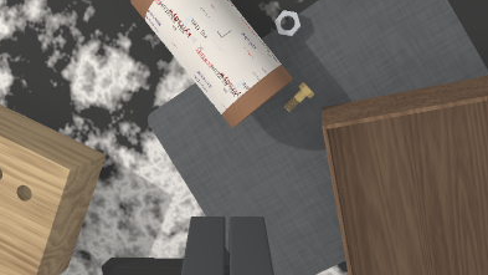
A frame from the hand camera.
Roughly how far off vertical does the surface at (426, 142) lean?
90°

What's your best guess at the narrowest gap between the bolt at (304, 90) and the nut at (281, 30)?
4.1 centimetres

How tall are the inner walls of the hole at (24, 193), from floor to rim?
0.9 centimetres

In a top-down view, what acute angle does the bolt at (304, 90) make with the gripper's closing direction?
44°

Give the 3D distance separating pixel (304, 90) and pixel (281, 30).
5.4 centimetres

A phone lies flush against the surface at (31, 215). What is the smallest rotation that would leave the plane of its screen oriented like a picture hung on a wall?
90°

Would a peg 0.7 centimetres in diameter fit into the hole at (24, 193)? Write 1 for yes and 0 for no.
1

